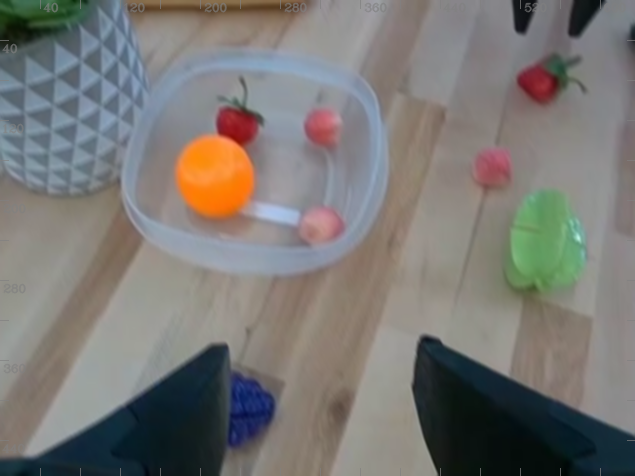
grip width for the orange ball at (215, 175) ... 52 mm.
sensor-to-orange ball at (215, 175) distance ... 319 mm.
